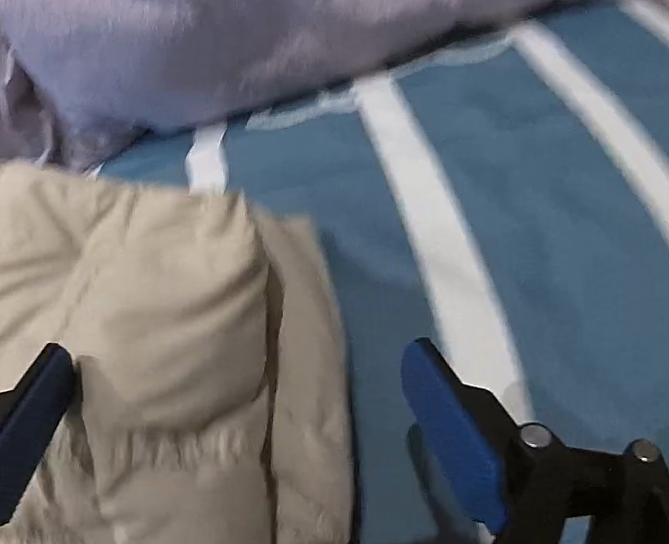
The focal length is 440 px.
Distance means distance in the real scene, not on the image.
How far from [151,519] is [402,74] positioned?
29.7 centimetres

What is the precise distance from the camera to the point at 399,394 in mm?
175

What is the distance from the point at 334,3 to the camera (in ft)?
0.815

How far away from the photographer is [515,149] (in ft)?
0.730

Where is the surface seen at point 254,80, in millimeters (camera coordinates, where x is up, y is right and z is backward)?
(134, -53, -286)

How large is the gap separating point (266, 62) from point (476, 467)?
0.278 meters

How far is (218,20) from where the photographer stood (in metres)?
0.246

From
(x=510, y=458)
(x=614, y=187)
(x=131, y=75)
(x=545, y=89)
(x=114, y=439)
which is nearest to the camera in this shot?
(x=510, y=458)

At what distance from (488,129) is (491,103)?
24mm

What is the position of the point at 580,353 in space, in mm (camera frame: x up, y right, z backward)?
(-34, 100, -156)

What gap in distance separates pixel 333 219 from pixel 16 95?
31.1 centimetres

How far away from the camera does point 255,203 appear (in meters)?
0.267

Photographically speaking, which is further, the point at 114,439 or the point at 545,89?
the point at 545,89

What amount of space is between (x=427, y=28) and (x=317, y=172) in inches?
5.01

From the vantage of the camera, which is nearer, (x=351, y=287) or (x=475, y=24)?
(x=351, y=287)

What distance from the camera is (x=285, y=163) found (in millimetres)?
279

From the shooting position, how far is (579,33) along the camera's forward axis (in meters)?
0.254

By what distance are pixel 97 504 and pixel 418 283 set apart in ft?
0.510

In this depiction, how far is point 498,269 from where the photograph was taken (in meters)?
0.190

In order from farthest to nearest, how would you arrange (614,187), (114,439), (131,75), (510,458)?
(131,75)
(614,187)
(114,439)
(510,458)

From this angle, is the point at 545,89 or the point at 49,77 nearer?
the point at 545,89

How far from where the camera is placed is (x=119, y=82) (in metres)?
0.275

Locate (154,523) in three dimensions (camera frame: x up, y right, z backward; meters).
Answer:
(-0.071, -0.044, -0.100)
